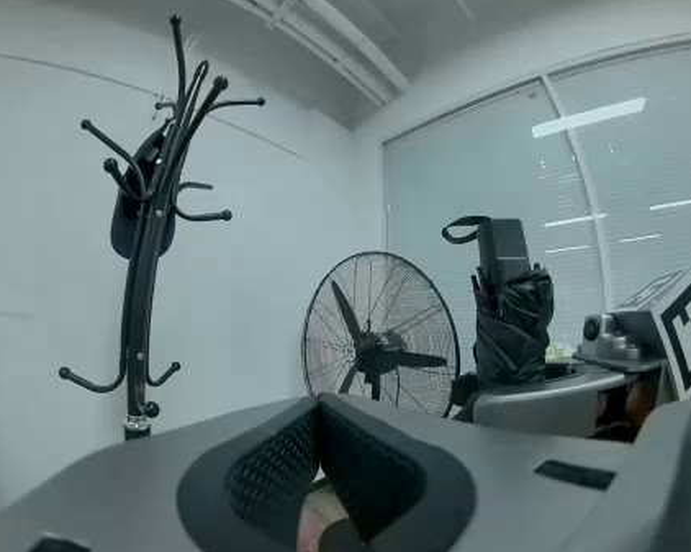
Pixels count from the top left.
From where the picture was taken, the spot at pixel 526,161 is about 110.0 centimeters away.
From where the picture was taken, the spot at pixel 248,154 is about 122.5 centimeters away.
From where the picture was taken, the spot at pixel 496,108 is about 119.6 centimeters away.
